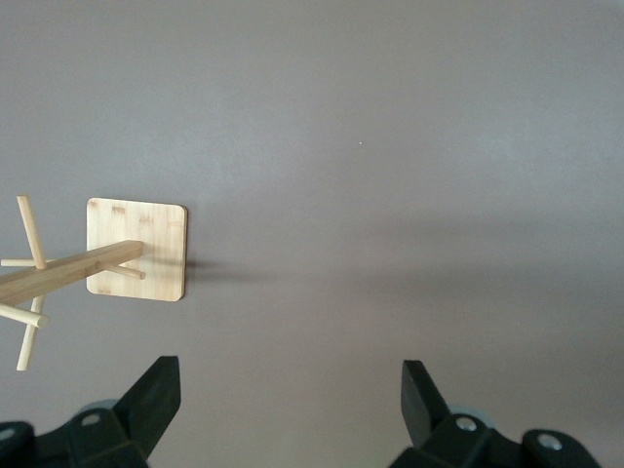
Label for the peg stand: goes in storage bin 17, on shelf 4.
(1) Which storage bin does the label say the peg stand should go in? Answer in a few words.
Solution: Storage bin 17
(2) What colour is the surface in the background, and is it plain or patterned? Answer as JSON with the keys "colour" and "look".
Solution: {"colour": "grey", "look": "plain"}
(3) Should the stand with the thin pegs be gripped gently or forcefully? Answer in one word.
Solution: Gently
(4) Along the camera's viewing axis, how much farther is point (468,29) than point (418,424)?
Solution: 44.4 cm
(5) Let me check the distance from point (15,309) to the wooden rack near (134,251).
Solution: 26.2 cm
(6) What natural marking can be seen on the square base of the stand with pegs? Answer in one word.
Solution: Grain
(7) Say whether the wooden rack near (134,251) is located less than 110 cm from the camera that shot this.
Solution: Yes
